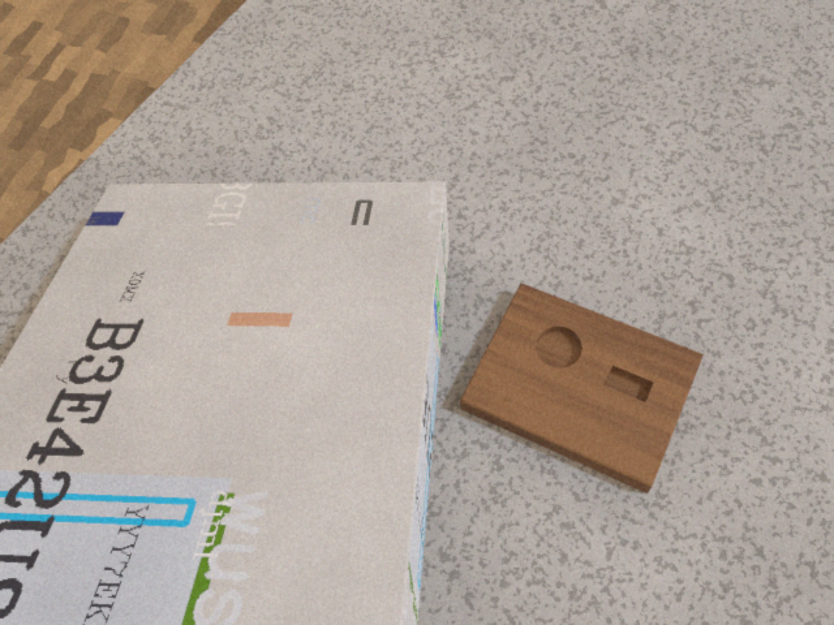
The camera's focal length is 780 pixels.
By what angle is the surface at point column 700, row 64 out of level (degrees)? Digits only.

0

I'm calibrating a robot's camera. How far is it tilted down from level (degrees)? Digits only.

62

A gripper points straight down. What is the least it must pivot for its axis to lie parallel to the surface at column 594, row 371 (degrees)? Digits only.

90

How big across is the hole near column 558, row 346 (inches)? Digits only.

0.6

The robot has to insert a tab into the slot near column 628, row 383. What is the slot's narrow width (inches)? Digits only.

0.3

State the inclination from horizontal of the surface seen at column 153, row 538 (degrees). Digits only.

17

